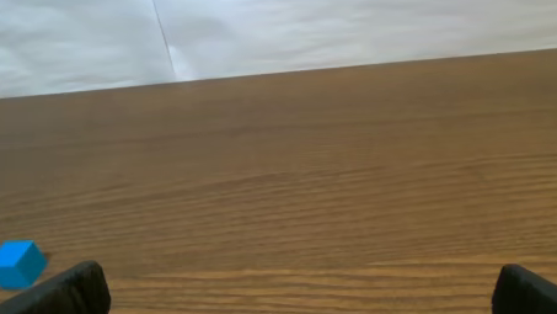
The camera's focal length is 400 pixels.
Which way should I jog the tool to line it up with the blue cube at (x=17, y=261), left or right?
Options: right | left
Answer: left
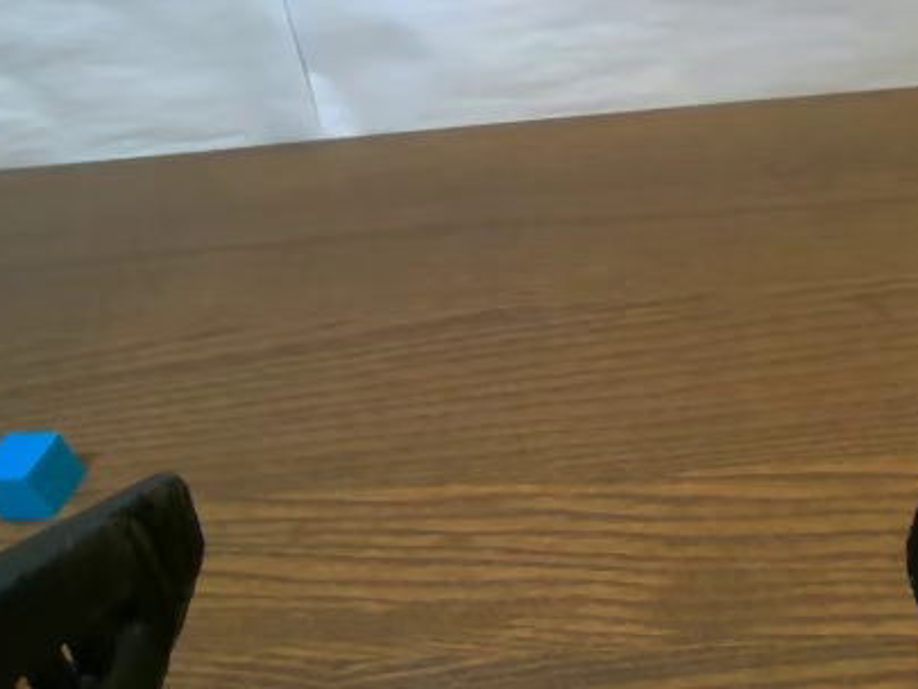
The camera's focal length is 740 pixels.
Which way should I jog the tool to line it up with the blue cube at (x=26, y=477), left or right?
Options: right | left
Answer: left
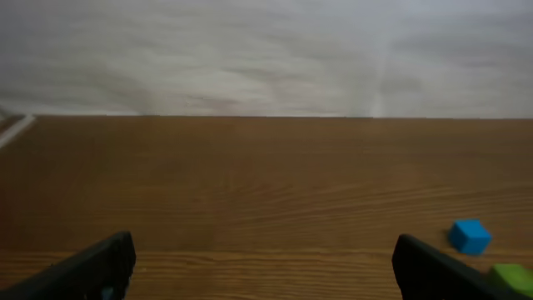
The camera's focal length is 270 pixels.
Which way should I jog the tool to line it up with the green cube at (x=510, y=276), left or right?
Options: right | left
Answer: right
